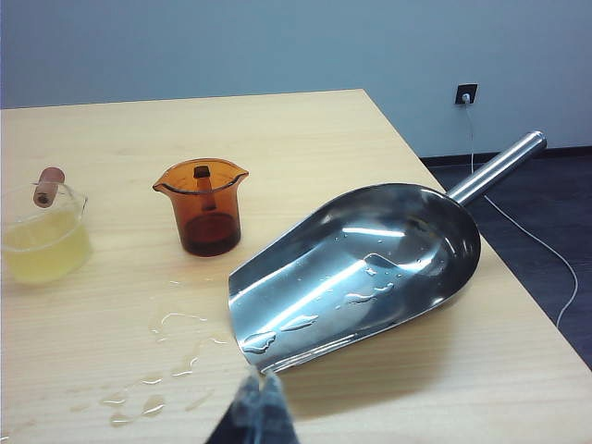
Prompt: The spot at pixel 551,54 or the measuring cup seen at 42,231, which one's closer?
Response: The measuring cup seen at 42,231.

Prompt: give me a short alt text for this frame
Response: A shiny metal scoop and two spouted cups sit on a wooden table with liquid spilled on it.

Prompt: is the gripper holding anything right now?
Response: No, the gripper doesn't appear to be holding anything.

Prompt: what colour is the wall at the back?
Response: Light blue-grey

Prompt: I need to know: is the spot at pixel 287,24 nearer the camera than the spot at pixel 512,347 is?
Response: No.

